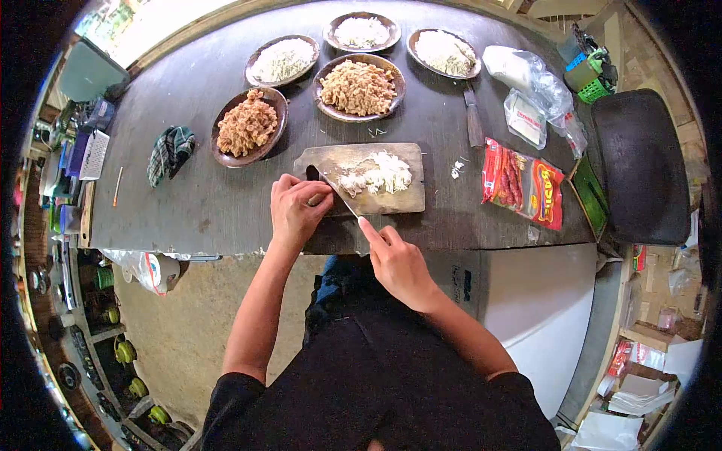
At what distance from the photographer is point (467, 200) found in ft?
1.395

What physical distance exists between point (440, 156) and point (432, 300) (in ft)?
0.911

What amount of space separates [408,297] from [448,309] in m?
0.067

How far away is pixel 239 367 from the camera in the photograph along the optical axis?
281 millimetres

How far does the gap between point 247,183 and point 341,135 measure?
21.2 centimetres

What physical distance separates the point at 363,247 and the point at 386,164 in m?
0.155

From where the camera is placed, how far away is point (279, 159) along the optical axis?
42.1cm

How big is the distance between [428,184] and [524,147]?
0.927 ft

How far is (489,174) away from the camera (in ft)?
1.342

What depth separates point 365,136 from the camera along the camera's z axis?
421 mm

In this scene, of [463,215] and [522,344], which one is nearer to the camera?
[463,215]

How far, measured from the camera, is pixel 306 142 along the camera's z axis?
1.379 feet

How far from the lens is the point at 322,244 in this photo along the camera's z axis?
42.0 cm

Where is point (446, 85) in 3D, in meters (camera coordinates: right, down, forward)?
(0.187, -0.342, 0.423)

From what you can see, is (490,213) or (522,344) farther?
(522,344)

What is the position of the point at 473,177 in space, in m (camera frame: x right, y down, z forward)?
(0.223, -0.116, 0.426)

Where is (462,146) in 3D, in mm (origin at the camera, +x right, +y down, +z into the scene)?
(205, -183, 424)

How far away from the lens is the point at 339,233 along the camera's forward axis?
0.419 meters

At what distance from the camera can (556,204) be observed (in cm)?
41.4

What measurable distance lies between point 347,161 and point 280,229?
0.171m
